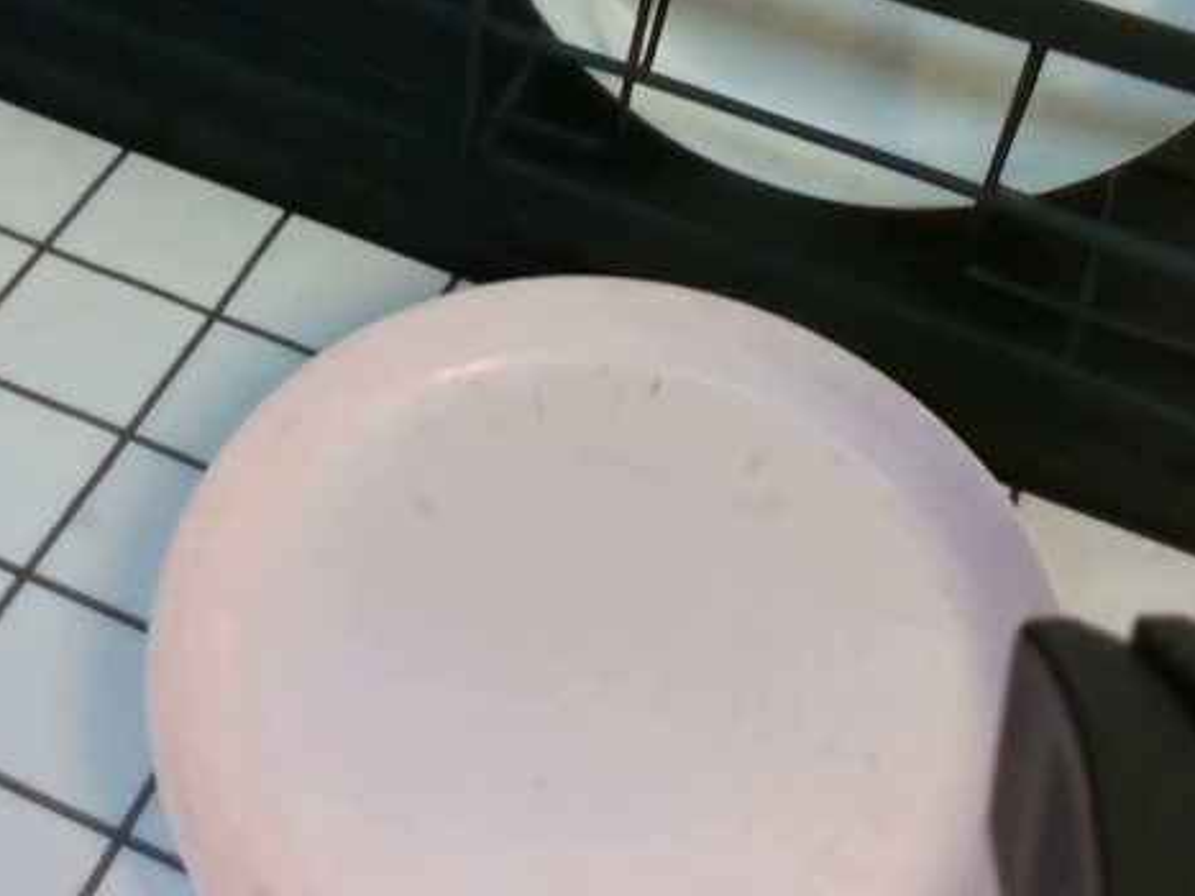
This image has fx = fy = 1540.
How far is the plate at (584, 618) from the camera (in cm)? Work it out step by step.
True size ≈ 20.1 cm
Edges: (162, 587), (1047, 587)
Size in pixels = 1047 − 162 = 885 px
Distance = focal length × true size ÷ size in pixels = 1540 × 20.1 ÷ 885 = 35.0 cm
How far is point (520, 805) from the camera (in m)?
0.324
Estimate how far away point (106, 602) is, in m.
0.354
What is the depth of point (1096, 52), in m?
0.290
